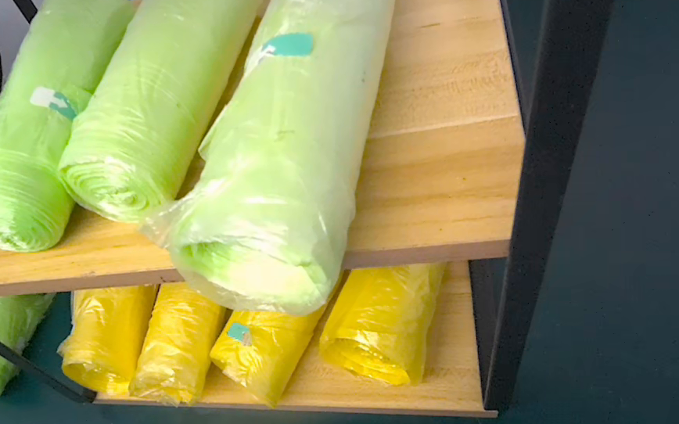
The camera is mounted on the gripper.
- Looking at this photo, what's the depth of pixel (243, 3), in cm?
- Roughly 26.9 cm
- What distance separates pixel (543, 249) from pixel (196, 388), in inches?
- Roughly 9.0 in
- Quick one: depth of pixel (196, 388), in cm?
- Roughly 33.0 cm
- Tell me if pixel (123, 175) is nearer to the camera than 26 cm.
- Yes
